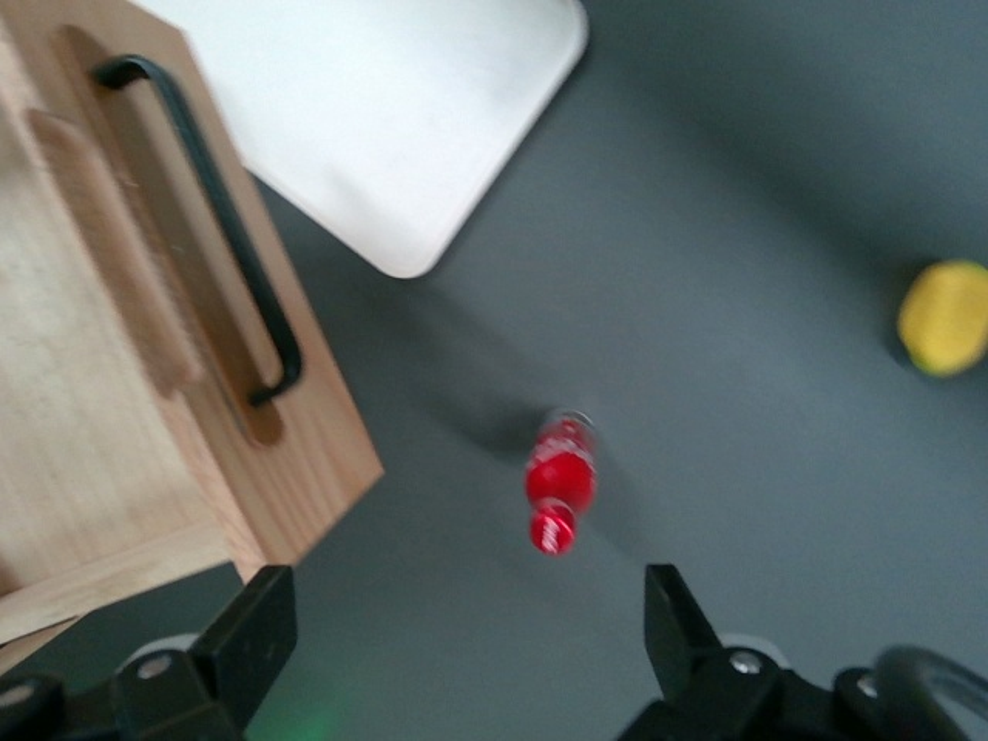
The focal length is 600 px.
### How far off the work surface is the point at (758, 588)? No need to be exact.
0cm

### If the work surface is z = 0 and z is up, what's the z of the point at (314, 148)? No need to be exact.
0cm

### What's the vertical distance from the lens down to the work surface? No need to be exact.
52cm

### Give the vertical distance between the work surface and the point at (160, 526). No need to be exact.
22cm

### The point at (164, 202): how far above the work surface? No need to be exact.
26cm

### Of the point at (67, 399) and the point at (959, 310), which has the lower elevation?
The point at (959, 310)

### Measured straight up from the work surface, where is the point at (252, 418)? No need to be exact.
27cm

